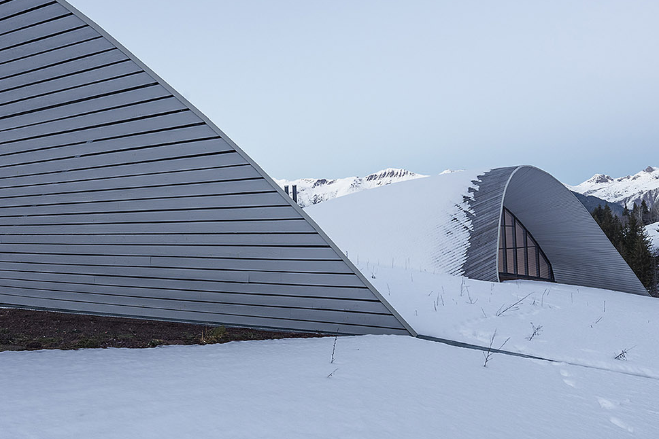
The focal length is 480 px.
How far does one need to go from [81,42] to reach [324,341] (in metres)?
4.35

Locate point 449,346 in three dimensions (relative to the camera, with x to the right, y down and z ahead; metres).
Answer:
(1.43, 1.50, 6.02)

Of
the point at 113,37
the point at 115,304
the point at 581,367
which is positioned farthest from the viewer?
the point at 115,304

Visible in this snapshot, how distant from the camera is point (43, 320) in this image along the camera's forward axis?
6701 mm

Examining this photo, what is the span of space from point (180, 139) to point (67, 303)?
11.8ft

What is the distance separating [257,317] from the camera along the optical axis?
21.3 ft

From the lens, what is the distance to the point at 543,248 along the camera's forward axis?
2025 cm

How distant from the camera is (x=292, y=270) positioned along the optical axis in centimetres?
589

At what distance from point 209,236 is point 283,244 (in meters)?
0.92

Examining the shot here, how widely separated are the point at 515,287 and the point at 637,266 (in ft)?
135

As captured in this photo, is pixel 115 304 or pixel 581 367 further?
pixel 115 304

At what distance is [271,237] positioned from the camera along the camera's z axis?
567 centimetres

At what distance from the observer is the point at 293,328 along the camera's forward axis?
6.50 meters

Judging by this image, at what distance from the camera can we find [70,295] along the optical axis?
695 centimetres

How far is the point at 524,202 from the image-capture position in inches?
697

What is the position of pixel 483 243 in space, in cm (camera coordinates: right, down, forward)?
(452, 65, 1459)

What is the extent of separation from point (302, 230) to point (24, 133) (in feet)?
11.3

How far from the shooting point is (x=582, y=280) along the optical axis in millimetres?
20181

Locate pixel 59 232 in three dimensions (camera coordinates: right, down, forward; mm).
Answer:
(-3538, 144, 6250)

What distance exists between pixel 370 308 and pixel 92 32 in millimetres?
4421

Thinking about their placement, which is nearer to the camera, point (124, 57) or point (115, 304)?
point (124, 57)

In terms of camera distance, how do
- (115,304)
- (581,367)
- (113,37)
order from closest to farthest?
(113,37) → (581,367) → (115,304)
